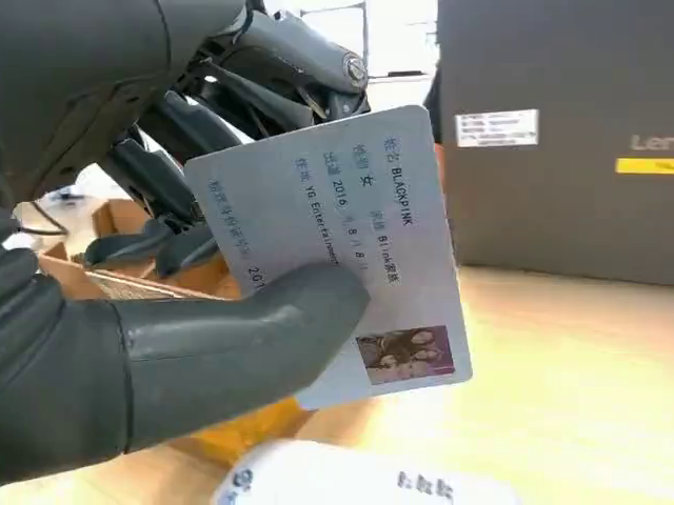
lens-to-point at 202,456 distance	24.1 cm
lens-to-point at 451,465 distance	22.3 cm
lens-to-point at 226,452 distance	22.5 cm
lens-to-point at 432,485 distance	18.1 cm
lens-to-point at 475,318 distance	36.0 cm
